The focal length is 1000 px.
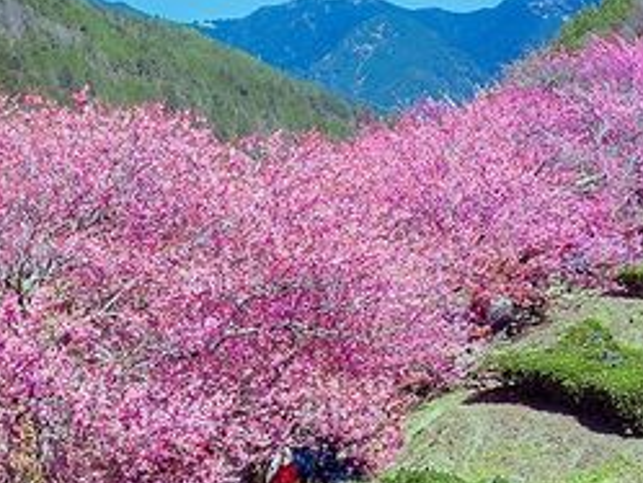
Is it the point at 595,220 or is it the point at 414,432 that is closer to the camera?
the point at 414,432

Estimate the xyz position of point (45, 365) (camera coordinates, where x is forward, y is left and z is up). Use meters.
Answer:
(9.96, 2.83, -1.28)

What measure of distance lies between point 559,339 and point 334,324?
5221mm

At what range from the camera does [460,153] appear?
22655mm

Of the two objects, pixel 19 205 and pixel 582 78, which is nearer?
pixel 19 205

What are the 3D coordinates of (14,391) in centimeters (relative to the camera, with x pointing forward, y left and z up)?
(987, 313, -153)

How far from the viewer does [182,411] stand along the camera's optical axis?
443 inches

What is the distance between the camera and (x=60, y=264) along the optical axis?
14081mm

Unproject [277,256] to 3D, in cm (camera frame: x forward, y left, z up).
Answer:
(1389, 63, -21)

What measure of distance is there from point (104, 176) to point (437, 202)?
278 inches

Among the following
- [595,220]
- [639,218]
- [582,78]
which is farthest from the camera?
[582,78]

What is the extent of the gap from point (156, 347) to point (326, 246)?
3011mm

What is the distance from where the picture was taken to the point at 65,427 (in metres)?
10.2

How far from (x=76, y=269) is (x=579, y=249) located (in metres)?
11.6

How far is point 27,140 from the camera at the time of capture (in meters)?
16.7

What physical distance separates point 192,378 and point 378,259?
3622mm

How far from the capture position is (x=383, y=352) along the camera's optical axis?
15.3 metres

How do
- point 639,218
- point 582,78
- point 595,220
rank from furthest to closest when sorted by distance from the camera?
point 582,78 → point 639,218 → point 595,220

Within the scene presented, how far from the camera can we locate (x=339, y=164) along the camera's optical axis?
2251 cm

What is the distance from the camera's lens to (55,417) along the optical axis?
10.1 m

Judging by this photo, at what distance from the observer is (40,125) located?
18419mm

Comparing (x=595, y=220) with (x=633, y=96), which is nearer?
(x=595, y=220)

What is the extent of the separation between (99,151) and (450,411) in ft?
22.8
